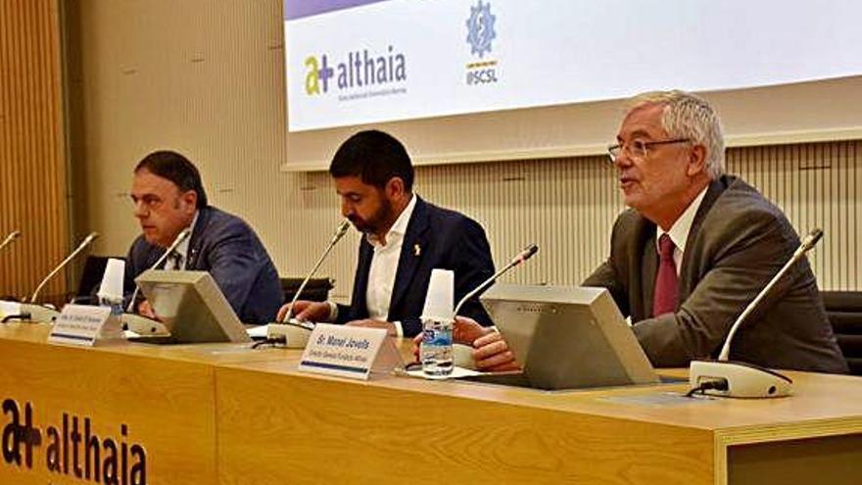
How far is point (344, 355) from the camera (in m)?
2.77
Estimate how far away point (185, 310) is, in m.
3.65
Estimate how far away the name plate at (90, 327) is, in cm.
369.9
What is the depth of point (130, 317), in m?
3.87
